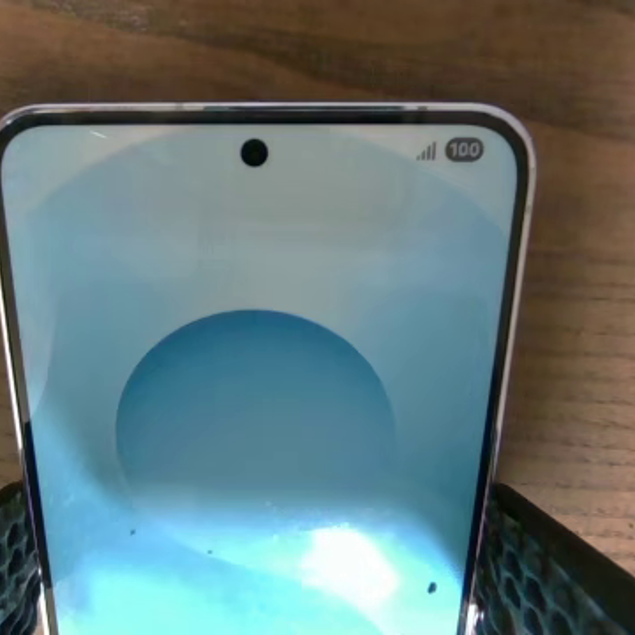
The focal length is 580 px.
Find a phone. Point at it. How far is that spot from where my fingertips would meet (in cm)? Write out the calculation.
Where the fingertips would meet: pixel (243, 521), depth ≈ 9.5 cm
Phone: pixel (258, 253), depth ≈ 7.3 cm
Ahead = object depth − fingertip depth = 7.3 − 9.5 = -2.2 cm
Right of the fingertips ≈ 0.2 cm
Down from the fingertips ≈ -4.2 cm
Distance = √(ahead² + right² + down²) = √((-2.2)² + 0.2² + (-4.2)²) = 4.7 cm
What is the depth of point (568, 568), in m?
0.069
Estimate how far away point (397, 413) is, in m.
0.080
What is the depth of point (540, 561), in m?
0.073
